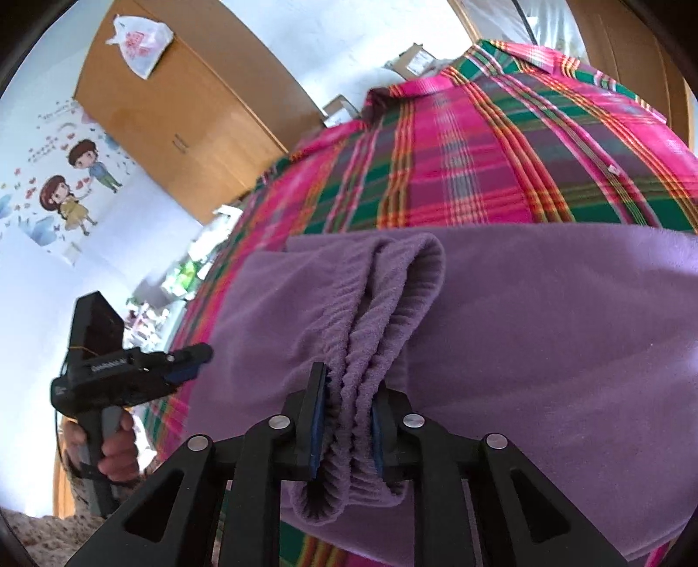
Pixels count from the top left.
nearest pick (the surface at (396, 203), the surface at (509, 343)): the surface at (509, 343)
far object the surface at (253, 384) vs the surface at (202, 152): the surface at (202, 152)
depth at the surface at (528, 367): 9.4 cm
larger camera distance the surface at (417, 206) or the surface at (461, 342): the surface at (417, 206)
